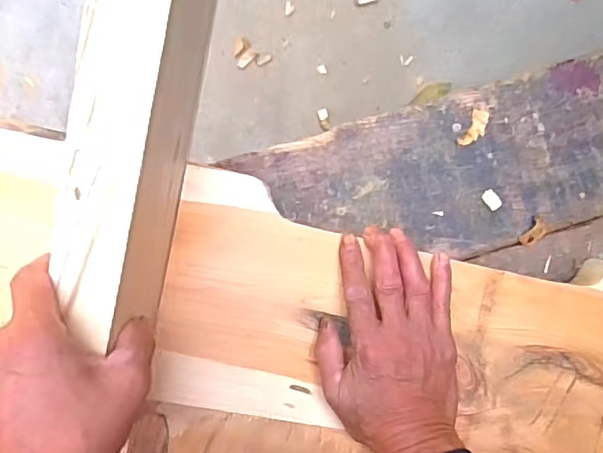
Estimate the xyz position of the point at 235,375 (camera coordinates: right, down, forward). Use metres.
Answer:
(-0.052, 0.122, 0.450)

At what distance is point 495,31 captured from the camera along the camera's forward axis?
1.068m

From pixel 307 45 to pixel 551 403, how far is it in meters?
0.808

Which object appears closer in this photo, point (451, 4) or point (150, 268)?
point (150, 268)

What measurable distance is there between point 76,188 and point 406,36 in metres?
0.853

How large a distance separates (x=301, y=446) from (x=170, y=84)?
29.4cm

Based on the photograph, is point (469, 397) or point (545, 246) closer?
point (469, 397)

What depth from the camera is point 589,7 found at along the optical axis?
41.04 inches

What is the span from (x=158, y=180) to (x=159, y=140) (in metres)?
0.032

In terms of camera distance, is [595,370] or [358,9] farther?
[358,9]

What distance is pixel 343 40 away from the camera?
1060 millimetres

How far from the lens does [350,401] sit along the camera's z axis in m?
0.410

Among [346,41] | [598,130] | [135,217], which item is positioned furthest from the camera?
[346,41]

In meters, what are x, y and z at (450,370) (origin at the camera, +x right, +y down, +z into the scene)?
(0.119, 0.115, 0.418)

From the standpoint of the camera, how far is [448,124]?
505 millimetres

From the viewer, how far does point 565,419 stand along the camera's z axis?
17.67 inches

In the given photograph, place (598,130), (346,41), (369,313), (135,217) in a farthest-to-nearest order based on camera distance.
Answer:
(346,41)
(598,130)
(369,313)
(135,217)

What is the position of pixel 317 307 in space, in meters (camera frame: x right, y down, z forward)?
(0.015, 0.067, 0.447)

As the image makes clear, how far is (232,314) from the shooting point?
0.447 meters

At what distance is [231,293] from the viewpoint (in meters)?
0.446

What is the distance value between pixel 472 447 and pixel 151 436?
0.268 m

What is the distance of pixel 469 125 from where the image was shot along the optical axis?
50.5 cm

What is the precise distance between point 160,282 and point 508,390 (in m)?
0.302
